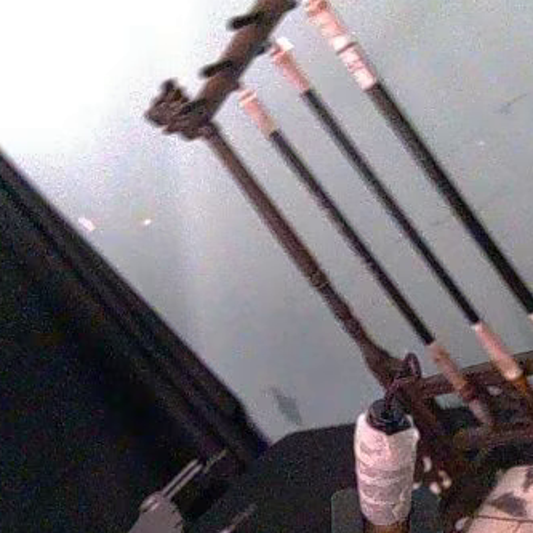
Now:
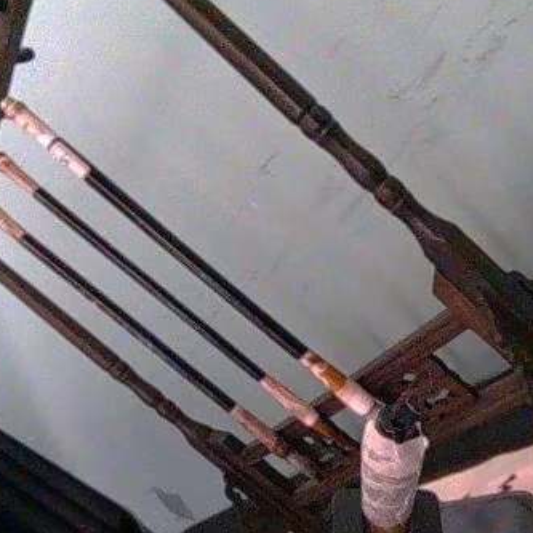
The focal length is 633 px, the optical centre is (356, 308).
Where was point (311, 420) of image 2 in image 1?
[514, 374]
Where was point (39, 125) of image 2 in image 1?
[340, 27]
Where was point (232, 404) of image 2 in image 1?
[431, 339]
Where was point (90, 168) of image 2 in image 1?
[376, 80]
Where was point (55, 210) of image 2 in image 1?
[319, 115]
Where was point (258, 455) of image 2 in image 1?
[434, 391]
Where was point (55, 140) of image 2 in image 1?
[351, 43]
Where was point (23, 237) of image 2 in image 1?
[272, 134]
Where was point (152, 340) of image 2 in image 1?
[372, 259]
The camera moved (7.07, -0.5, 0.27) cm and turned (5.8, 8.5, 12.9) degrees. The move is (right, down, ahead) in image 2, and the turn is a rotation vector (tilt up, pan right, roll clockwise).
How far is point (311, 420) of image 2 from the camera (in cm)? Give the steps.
Same point in image 1: (514, 374)
Lens distortion: small
Corrected for the turn = (514, 374) rotated by (-5.8, -8.5, -12.9) degrees = (437, 410)
Disparity in x = 437 - 311 = 126 px
Pixels from centre = 437 - 356 = 81 px
Depth = (focal length · move right - pixels from centre · move ahead) / disparity = (633 · 7.07 - 81 · 0.27) / 126 = (4475.31 - 21.87) / 126 = 4453.44 / 126 = 35.3 cm
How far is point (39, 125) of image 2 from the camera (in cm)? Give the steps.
Same point in image 1: (340, 27)
Lens distortion: small
Corrected for the turn = (340, 27) rotated by (-5.8, -8.5, -12.9) degrees = (193, 116)
Disparity in x = 193 - 39 = 154 px
Pixels from centre = 193 - 356 = -163 px
Depth = (focal length · move right - pixels from centre · move ahead) / disparity = (633 · 7.07 - (-163) · 0.27) / 154 = (4475.31 - (-44.01)) / 154 = 4519.32 / 154 = 29.3 cm
